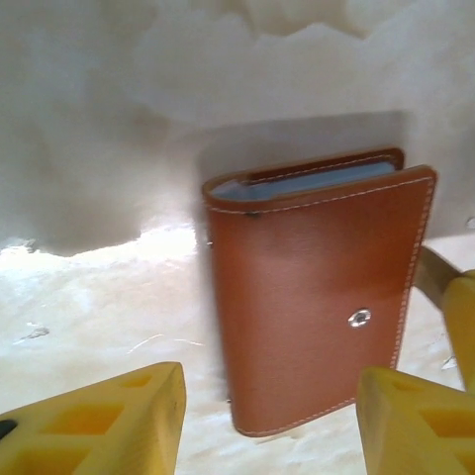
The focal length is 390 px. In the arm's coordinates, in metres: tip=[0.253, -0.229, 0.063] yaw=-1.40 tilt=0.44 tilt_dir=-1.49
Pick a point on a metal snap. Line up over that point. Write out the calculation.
Metal snap: at (359, 319)
Where the gripper would land: (223, 301)
Error right in the image ≈ 0.047 m
Error up in the image ≈ -0.017 m
Image right, in the arm's axes = (cos(yaw), sin(yaw)) = (cos(-1.40), sin(-1.40)) = (0.170, -0.985)
Image up, in the arm's axes = (-sin(yaw), cos(yaw)) = (0.985, 0.170)
Move = error right × image right + error up × image up = 0.047 × (0.170, -0.985) + (-0.017) × (0.985, 0.170) = (-0.009, -0.049) m
New position = tip + move = (0.253, -0.229) + (-0.009, -0.049) = (0.244, -0.278) m
Length of the move = √((-0.009)² + (-0.049)²) = 0.050 m
Lined up already (within 0.02 m)? 0.050 ≥ 0.02, so no
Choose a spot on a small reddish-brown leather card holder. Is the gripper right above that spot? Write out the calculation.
Small reddish-brown leather card holder: at (316, 239)
Where the gripper would land: (223, 301)
Error right in the image ≈ 0.027 m
Error up in the image ≈ 0.020 m
Image right, in the arm's axes = (cos(yaw), sin(yaw)) = (cos(-1.40), sin(-1.40)) = (0.170, -0.985)
Image up, in the arm's axes = (-sin(yaw), cos(yaw)) = (0.985, 0.170)
Move = error right × image right + error up × image up = 0.027 × (0.170, -0.985) + 0.020 × (0.985, 0.170) = (0.024, -0.023) m
New position = tip + move = (0.253, -0.229) + (0.024, -0.023) = (0.277, -0.252) m
Length of the move = √(0.024² + (-0.023)²) = 0.033 m
Lined up (within 0.02 m)? 0.033 ≥ 0.02, so no
